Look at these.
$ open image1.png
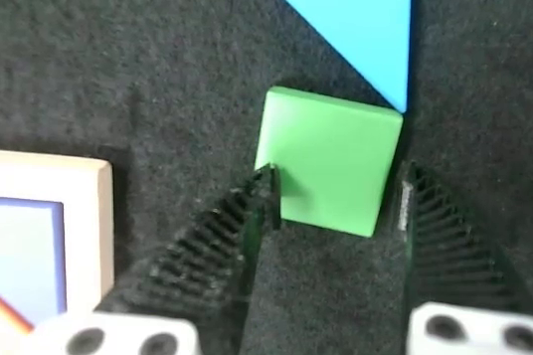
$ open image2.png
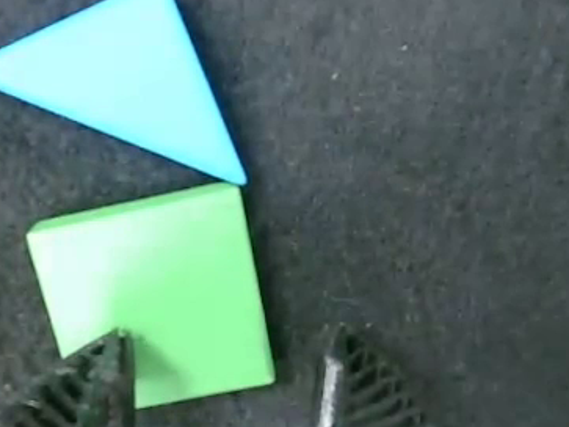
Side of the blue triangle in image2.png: left.
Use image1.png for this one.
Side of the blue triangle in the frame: right.
